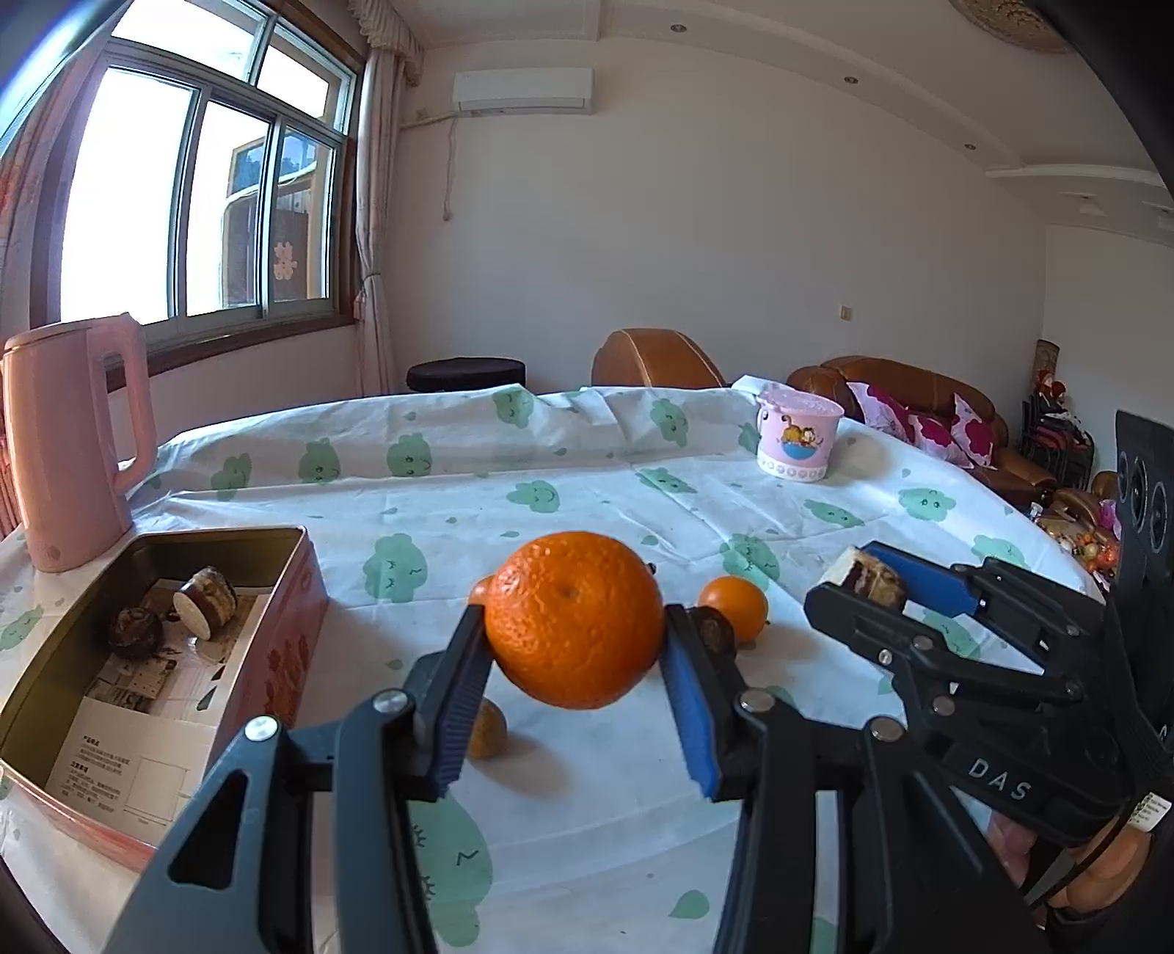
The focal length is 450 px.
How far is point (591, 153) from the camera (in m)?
1.97
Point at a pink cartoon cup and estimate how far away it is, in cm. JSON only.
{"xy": [797, 434], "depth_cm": 42.7}
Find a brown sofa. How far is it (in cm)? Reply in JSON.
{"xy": [918, 397], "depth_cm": 219.7}
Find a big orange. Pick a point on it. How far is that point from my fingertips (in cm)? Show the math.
Where the fingertips would meet: at (573, 619), depth ≈ 13.1 cm
Big orange: at (574, 618), depth ≈ 9.8 cm
Forward = object depth − fingertip depth = 9.8 − 13.1 = -3.3 cm
Right of the fingertips ≈ 0.0 cm
Down from the fingertips ≈ -0.9 cm
Straight-line distance = √(forward² + right² + down²) = √((-3.3)² + 0.0² + (-0.9)²) = 3.4 cm
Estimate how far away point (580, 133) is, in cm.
190.7
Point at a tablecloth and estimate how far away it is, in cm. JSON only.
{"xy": [588, 771], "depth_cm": 15.3}
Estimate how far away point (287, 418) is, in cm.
38.8
